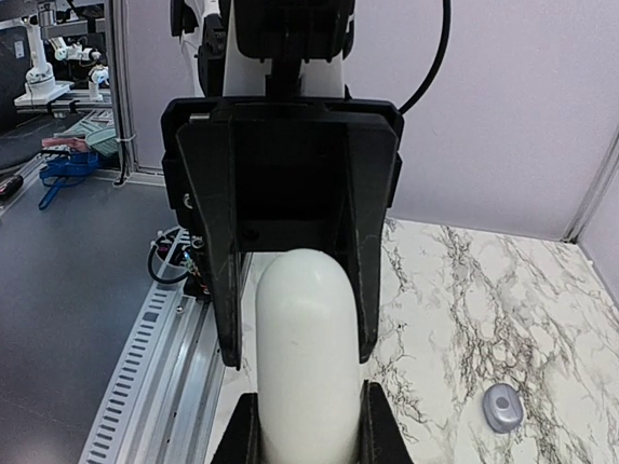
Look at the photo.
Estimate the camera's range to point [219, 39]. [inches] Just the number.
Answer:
9.9
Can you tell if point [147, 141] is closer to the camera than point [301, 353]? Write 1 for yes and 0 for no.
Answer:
0
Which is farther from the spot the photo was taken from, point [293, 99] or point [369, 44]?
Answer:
point [369, 44]
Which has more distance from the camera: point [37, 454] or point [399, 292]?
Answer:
point [399, 292]
